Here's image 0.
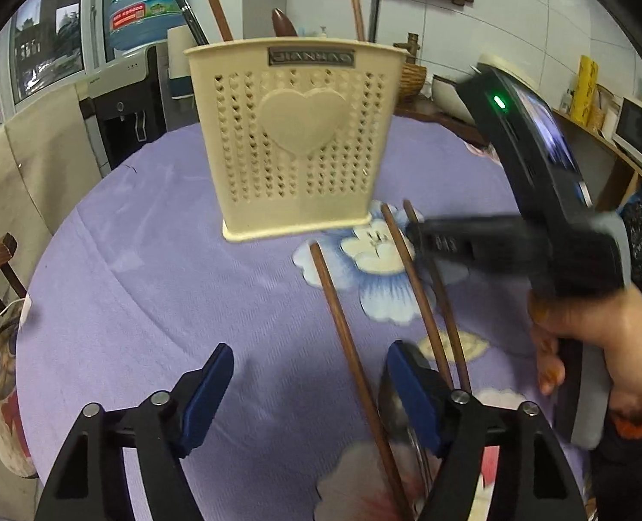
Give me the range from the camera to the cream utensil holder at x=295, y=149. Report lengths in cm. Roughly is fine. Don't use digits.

seventeen centimetres

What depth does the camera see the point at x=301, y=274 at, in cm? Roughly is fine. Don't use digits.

nineteen centimetres

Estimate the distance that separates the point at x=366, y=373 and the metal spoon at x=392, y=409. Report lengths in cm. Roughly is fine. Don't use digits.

three centimetres

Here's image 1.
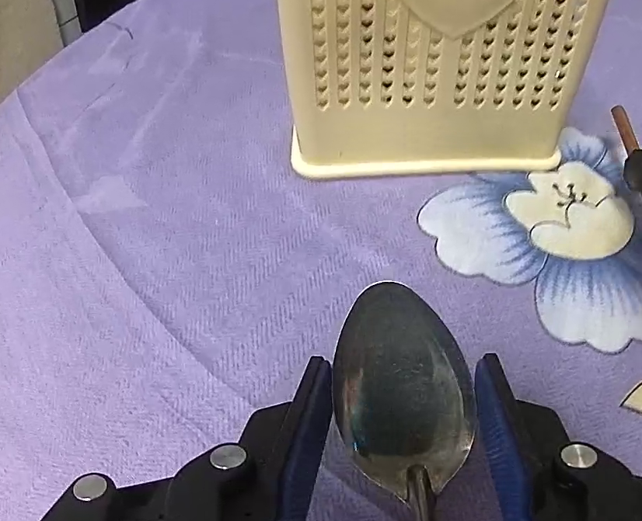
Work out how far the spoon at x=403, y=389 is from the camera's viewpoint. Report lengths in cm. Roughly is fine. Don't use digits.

eleven centimetres

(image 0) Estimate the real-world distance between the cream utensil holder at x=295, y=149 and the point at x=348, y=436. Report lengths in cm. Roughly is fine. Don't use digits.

eighteen centimetres

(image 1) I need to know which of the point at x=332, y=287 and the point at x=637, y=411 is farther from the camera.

the point at x=332, y=287

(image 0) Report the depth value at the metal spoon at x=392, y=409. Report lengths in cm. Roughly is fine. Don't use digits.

twelve centimetres

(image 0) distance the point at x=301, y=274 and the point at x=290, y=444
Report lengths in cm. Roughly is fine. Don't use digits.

twelve centimetres

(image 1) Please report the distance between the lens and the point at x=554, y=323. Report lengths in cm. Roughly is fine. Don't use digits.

sixteen centimetres

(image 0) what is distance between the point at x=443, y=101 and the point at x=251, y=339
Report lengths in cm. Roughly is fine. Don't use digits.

eighty-three centimetres

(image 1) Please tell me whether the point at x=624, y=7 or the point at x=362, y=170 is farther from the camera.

the point at x=624, y=7

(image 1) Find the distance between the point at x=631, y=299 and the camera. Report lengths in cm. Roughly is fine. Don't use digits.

sixteen centimetres

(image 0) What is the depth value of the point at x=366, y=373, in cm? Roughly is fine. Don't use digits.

fourteen centimetres

